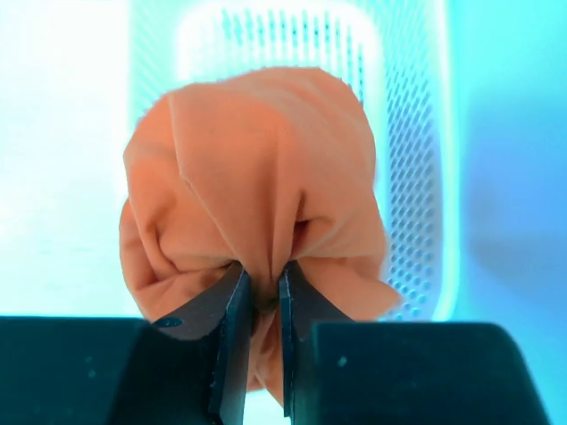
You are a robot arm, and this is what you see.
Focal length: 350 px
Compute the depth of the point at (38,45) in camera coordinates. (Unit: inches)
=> 12.7
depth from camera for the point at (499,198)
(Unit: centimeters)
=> 23.2
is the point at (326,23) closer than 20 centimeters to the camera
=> no
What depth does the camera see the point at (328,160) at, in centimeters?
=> 12.9
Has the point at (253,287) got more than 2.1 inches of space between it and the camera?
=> yes
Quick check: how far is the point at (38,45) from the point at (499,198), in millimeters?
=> 409
